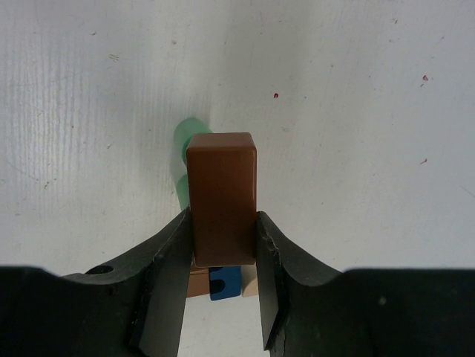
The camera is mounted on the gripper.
What's the brown block located at x=221, y=160's width? Roughly is fine. 1 inch
